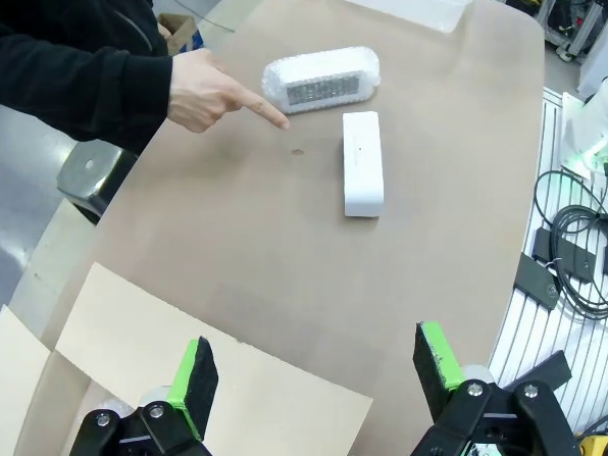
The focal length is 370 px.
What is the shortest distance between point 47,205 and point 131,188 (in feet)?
4.88

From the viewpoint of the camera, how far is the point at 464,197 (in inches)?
19.51

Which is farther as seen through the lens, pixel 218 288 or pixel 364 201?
pixel 218 288

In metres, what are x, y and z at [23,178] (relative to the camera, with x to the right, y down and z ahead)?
(-1.599, -0.294, 1.670)

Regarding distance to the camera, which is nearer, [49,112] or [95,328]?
[95,328]

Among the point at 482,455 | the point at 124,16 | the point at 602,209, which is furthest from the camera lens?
the point at 602,209

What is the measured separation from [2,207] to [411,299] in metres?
2.22

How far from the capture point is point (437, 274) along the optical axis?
1.510 feet

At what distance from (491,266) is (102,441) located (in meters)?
0.49

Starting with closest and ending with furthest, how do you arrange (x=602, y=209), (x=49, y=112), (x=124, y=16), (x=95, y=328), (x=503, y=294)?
(x=95, y=328) < (x=49, y=112) < (x=503, y=294) < (x=124, y=16) < (x=602, y=209)

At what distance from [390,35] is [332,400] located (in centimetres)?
61.9

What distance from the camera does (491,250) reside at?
0.47 m

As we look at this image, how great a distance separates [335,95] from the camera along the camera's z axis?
1.754ft

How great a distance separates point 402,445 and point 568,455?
392 millimetres

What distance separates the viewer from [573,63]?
1.65 meters

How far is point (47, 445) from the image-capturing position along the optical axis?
361 mm

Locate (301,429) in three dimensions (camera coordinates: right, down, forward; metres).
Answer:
(-0.002, 0.189, 0.310)

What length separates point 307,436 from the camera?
30.8 cm

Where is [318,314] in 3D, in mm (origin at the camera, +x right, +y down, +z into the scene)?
(19, 108, 454)

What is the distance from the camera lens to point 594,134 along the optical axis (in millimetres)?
588

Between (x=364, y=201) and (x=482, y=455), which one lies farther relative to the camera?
(x=482, y=455)

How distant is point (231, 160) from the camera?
0.54 metres

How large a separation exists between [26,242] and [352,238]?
182.8cm
